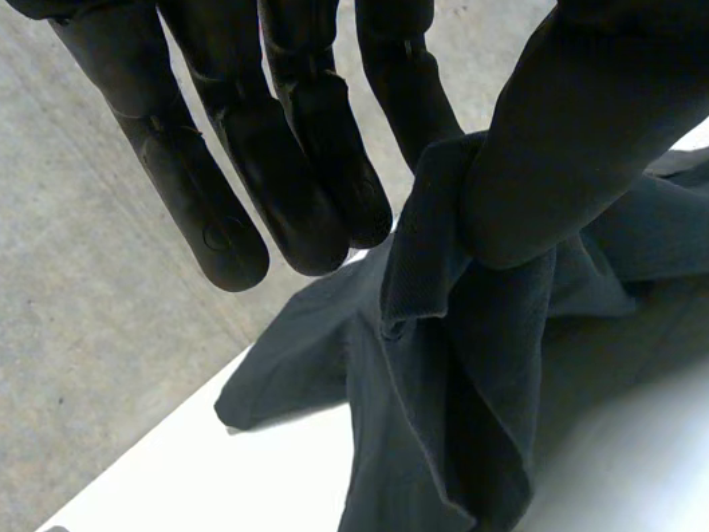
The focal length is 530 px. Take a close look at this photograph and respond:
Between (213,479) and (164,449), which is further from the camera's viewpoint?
(164,449)

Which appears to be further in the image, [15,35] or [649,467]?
[15,35]

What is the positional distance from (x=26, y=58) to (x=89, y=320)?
0.31 m

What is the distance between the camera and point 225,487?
16.61 inches

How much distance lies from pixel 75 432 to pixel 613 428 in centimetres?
60.9

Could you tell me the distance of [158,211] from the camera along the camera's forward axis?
0.68m

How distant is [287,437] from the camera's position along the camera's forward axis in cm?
43.2

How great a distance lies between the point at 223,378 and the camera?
67.4 cm

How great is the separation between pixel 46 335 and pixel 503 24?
0.88 m

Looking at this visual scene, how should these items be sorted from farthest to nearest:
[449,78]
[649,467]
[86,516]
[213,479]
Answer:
[449,78], [86,516], [213,479], [649,467]

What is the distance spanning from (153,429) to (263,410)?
0.899 ft

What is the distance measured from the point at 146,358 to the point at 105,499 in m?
0.17

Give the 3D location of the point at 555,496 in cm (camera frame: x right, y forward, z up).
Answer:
(9.8, 24.8, -11.2)

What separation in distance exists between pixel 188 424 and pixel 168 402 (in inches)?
3.67

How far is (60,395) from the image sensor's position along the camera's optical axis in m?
0.63

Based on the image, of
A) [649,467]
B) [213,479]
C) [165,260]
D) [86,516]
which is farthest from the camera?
[165,260]

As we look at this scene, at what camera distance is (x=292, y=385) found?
455mm

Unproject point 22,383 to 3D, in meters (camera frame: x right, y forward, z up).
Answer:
(-0.381, 0.611, -0.136)

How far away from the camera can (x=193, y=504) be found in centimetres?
43.0

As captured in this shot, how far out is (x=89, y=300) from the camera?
0.65 metres

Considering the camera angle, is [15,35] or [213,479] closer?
[213,479]

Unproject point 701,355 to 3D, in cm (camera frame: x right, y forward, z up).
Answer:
(18.3, 26.7, -4.7)

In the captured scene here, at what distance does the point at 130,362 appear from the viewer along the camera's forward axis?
0.67 m
